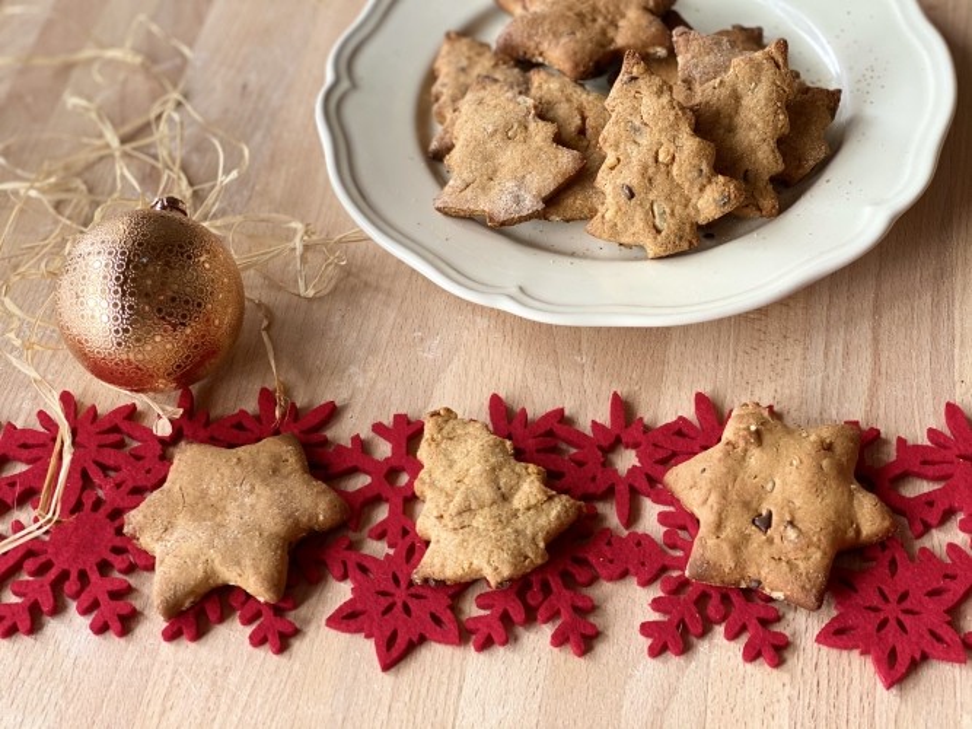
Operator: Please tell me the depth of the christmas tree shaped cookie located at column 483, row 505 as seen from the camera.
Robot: 24.2 in.
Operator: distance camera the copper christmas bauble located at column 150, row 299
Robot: 24.8 in.
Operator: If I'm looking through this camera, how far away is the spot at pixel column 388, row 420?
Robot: 26.0 in.
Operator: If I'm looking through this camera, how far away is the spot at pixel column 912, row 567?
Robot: 23.4 in.
